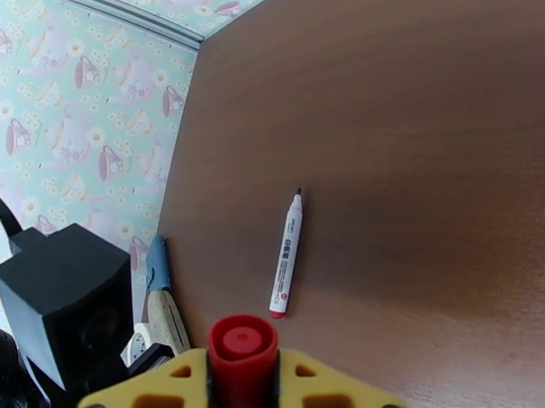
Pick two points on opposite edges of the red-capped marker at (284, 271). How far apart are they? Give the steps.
Actual size ≈ 13.3 cm
Opposite edges: (276, 318), (299, 188)
Apparent size = √((299 - 276)² + (318 - 188)²) = 132 px
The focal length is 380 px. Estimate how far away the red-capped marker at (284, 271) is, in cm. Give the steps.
Distance = focal length · actual size / apparent size = 380 · 13.3 / 132 = 38.3 cm
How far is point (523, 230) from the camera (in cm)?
19.2
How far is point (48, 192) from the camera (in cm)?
62.4
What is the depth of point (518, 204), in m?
0.20
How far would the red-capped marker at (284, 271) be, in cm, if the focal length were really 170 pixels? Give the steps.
Distance = focal length · actual size / apparent size = 170 · 13.3 / 132 = 17.1 cm
